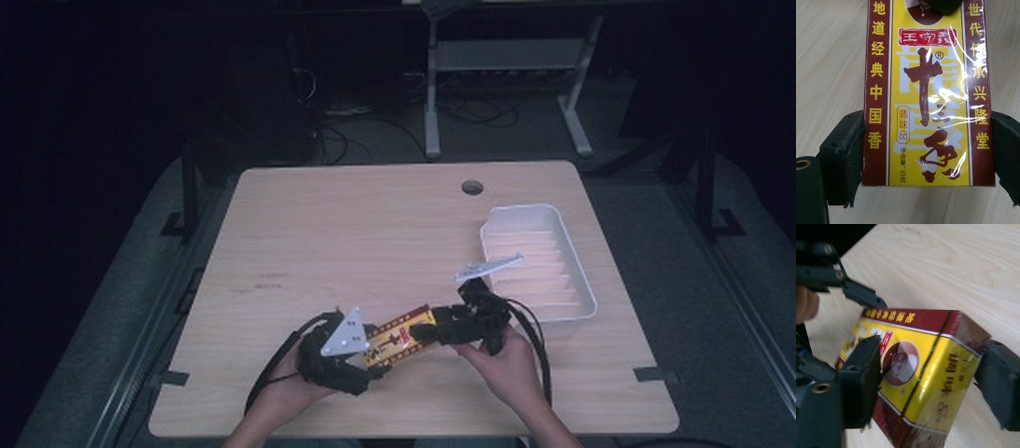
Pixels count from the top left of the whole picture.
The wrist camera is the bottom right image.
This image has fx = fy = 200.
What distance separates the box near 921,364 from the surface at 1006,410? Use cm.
3.6 cm
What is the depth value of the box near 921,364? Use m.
0.081 m
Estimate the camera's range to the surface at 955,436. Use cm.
16.3 cm
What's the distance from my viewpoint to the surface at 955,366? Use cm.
8.0 cm
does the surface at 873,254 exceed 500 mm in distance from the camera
No
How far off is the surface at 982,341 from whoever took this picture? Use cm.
8.6 cm
